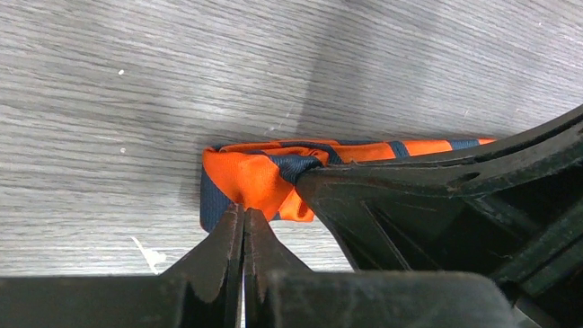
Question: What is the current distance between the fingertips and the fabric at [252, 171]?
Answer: 1.9 cm

